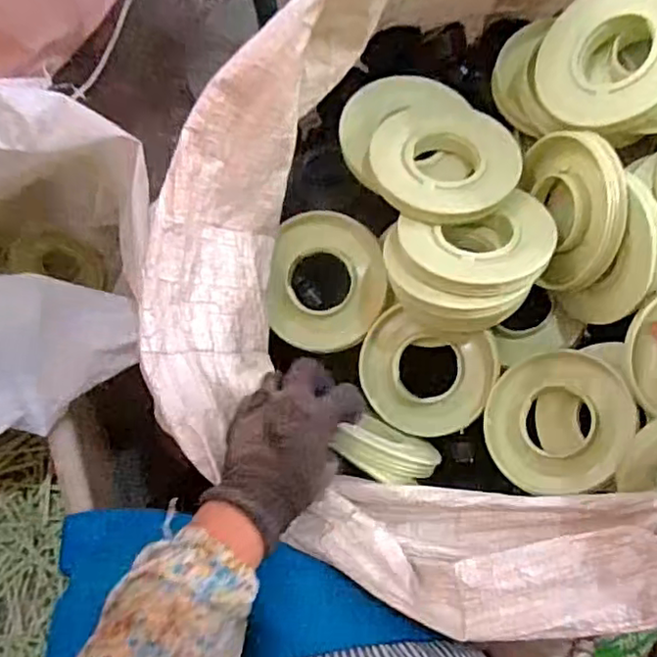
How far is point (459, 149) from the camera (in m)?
0.551
